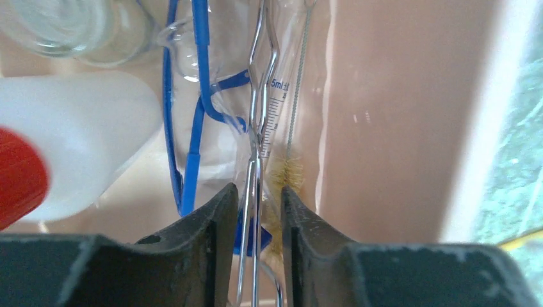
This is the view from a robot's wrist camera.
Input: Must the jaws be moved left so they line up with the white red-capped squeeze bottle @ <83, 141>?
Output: yes
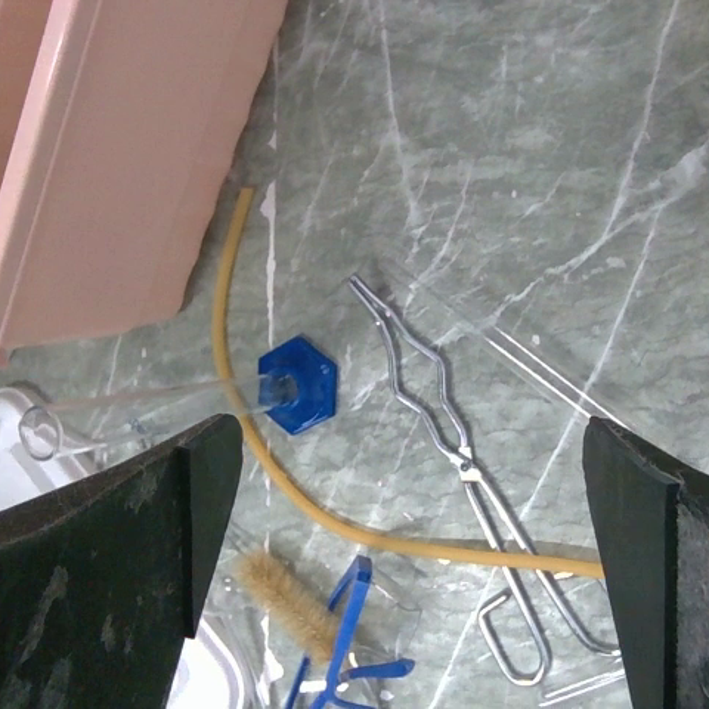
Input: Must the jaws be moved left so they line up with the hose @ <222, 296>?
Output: yes
